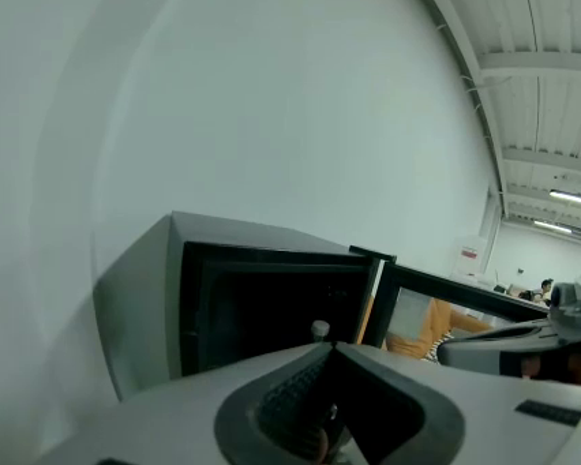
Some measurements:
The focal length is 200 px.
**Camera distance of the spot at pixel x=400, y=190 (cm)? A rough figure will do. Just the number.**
99

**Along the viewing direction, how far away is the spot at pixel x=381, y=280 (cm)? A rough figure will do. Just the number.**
38

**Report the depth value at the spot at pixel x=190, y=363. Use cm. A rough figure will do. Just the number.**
23

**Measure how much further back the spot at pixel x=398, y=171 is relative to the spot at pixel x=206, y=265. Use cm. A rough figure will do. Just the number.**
73

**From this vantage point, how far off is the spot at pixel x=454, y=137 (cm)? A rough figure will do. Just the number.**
129

